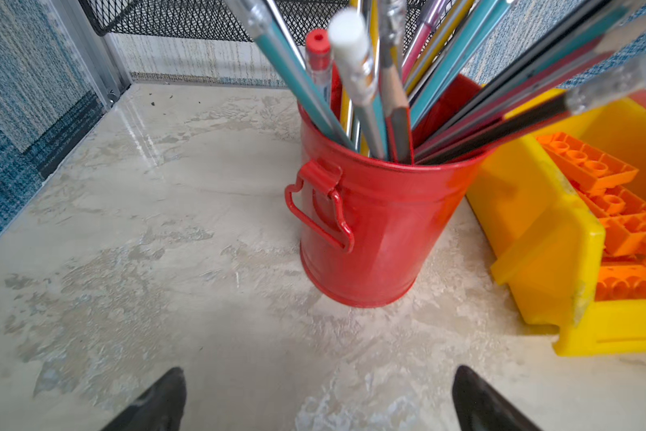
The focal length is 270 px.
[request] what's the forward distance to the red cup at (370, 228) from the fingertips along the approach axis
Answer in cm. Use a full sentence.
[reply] The approach depth from the fingertips to the red cup at (370, 228) is about 4.8cm.
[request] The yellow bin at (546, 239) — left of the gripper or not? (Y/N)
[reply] N.
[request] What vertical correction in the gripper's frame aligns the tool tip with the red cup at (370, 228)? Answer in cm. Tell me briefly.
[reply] Go 2.9cm up.
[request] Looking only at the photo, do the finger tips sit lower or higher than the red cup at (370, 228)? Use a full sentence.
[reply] In the photo, the finger tips appear lower than the red cup at (370, 228).
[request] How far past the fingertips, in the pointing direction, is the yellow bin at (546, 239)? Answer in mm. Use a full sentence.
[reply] The remaining forward travel before the fingers are even with the yellow bin at (546, 239) is 69mm.
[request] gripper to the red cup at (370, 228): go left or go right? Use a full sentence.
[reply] To reach the red cup at (370, 228), the hand has to go right.
